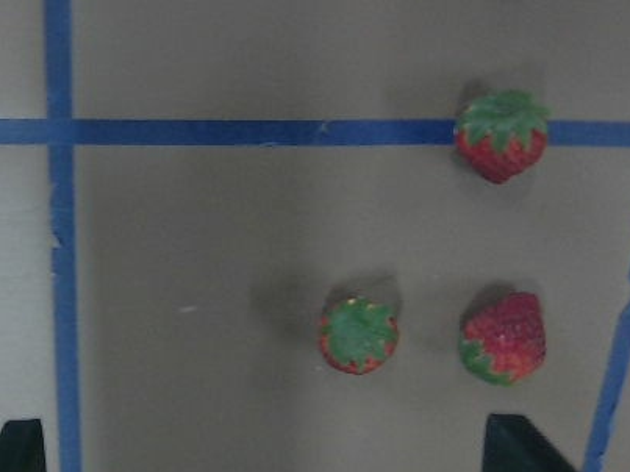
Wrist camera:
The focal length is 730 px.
What's the minimum gripper opening that fits around the strawberry @ (501, 133)?
A. 5 mm
B. 16 mm
C. 30 mm
D. 9 mm
C
Camera distance of the strawberry @ (501, 133)?
A. 254 mm
B. 122 mm
A
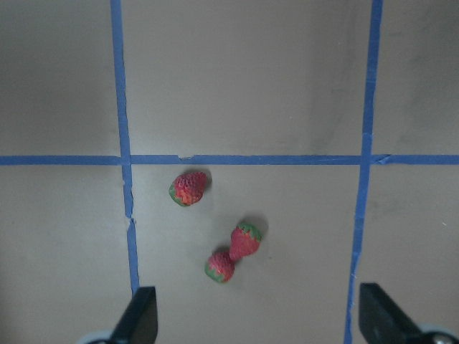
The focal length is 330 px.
Camera distance of the strawberry @ (187, 188)?
A. 879 mm
B. 318 mm
C. 529 mm
D. 192 mm
B
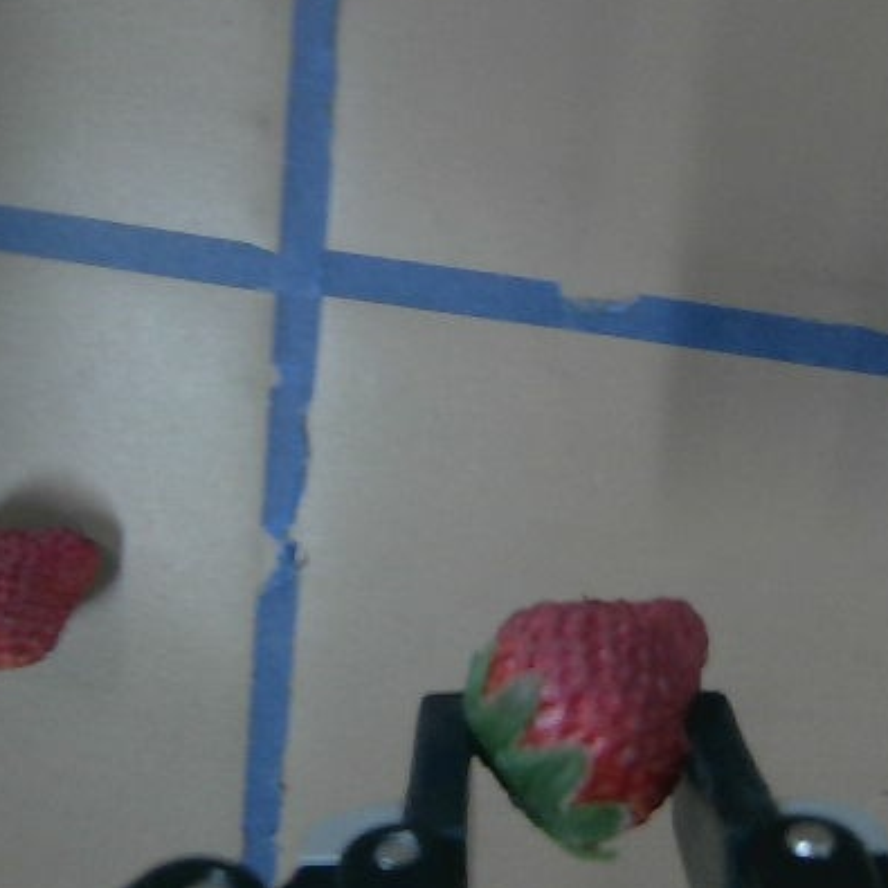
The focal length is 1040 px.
Camera distance of the strawberry @ (583, 689)?
A. 77 mm
B. 139 mm
B
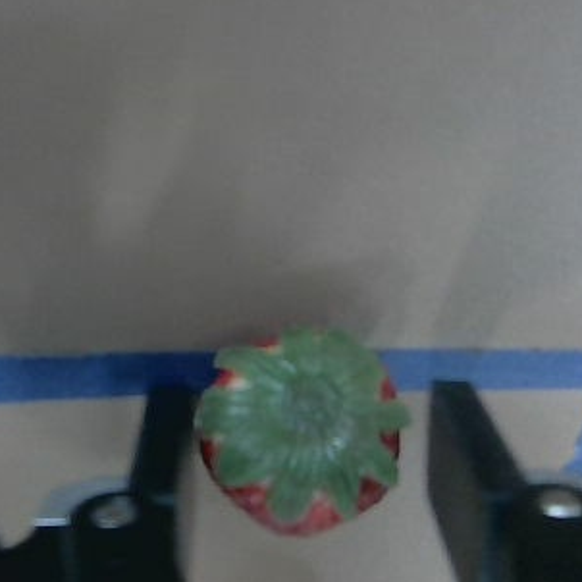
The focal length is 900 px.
Camera distance of the strawberry @ (301, 415)?
A. 131 mm
B. 31 mm
C. 272 mm
D. 63 mm
A
